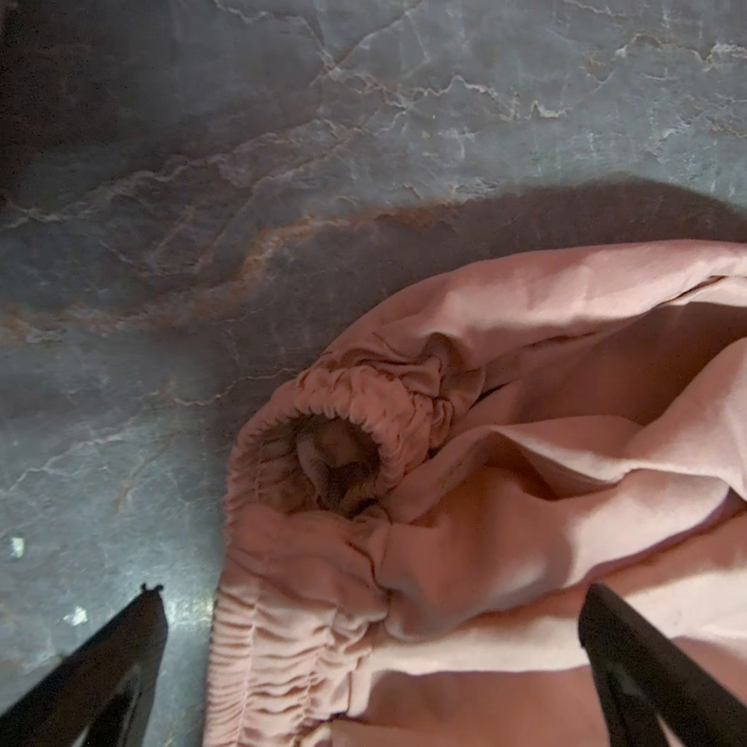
whats the distance gripper tips -> the cloth @ (683,421)
A rough figure will do.
about 11 centimeters
